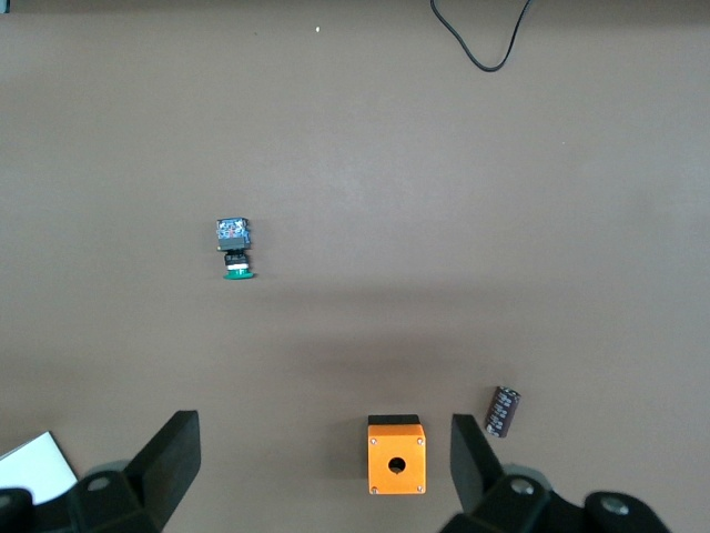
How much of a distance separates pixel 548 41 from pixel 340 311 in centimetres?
44.5

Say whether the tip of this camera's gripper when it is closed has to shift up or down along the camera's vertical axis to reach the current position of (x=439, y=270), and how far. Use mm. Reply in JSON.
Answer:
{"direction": "up", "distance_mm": 57}

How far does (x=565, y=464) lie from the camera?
23.80 inches

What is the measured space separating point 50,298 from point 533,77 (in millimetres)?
715

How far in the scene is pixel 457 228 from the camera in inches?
22.60

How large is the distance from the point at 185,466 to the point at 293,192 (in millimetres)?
464

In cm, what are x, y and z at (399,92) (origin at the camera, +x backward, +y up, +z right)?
(-55.8, 22.9, 5.5)

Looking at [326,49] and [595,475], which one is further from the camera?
[595,475]

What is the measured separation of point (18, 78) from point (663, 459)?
3.355ft

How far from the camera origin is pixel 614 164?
22.21 inches

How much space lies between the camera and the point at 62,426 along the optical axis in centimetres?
60.5

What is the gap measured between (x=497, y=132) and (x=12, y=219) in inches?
26.05

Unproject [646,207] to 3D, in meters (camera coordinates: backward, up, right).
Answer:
(-0.569, 0.082, 0.386)

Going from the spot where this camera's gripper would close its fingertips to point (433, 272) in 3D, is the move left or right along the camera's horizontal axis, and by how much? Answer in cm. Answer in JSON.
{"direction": "right", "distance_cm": 11.2}

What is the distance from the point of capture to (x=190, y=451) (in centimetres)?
14.5

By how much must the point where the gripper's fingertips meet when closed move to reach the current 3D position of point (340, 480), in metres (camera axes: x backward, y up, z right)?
(-0.446, -0.243, -0.015)

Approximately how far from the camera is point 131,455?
0.609 m

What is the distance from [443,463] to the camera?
606mm

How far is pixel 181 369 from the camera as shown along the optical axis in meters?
0.596

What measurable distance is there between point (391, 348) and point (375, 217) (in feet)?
0.590

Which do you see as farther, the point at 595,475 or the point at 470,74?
the point at 595,475

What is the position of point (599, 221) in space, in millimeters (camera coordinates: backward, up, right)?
(-571, 63, 324)

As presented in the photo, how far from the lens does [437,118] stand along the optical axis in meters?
0.560

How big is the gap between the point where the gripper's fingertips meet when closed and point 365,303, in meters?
0.422
